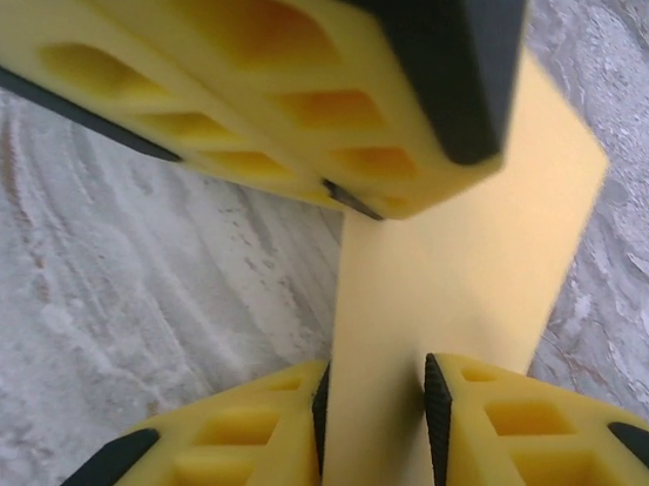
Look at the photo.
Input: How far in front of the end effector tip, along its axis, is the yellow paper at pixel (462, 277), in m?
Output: 0.024 m
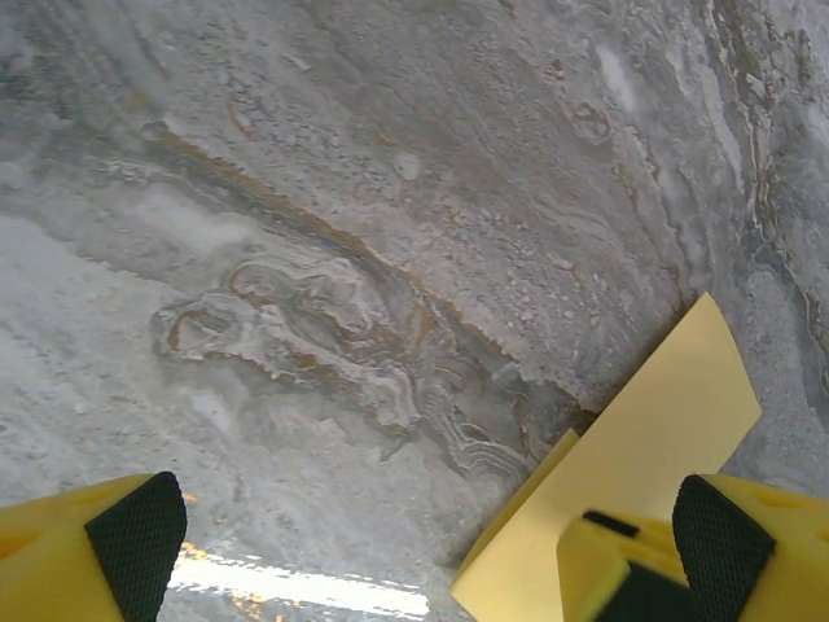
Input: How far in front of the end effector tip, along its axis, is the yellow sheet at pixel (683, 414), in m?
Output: 0.146 m
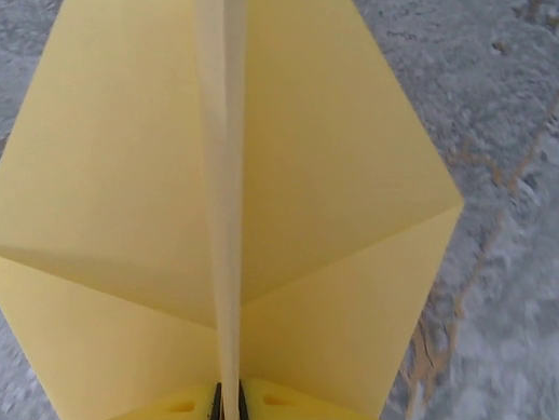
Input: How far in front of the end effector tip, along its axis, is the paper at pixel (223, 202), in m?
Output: 0.020 m
